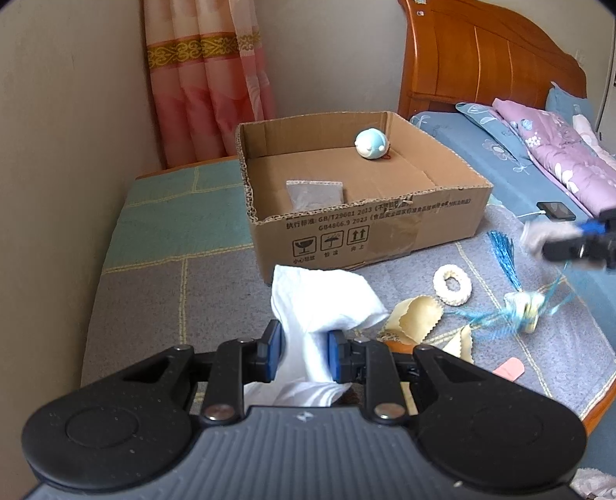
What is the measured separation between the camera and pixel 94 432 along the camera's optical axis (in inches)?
1.60

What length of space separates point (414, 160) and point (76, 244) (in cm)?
46.9

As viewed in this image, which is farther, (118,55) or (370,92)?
(370,92)

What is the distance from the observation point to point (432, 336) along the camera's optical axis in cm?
23.1

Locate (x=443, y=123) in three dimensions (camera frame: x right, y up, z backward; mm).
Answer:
(527, 496, -959)

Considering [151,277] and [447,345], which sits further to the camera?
[151,277]

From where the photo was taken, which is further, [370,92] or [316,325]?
[370,92]

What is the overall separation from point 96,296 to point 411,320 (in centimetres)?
32.3

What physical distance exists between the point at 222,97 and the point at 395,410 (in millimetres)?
777

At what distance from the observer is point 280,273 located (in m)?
0.170

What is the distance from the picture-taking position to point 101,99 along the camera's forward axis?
0.319m

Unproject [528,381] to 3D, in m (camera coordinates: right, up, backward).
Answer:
(0.205, -0.119, -0.187)

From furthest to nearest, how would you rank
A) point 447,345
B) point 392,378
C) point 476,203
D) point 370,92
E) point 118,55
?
point 370,92
point 118,55
point 476,203
point 447,345
point 392,378

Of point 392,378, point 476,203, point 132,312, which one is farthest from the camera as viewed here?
point 476,203

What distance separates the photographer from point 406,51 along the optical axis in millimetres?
934

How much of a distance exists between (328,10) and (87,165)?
1073mm

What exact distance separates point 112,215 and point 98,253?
0.085 m

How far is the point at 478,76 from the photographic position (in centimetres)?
98.0

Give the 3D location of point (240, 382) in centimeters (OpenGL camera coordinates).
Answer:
(-1.9, -3.7, -7.4)

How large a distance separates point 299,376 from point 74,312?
0.250 m

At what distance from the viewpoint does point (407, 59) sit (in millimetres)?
955

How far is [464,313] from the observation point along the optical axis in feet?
0.808

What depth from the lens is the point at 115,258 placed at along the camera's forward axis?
0.294 meters
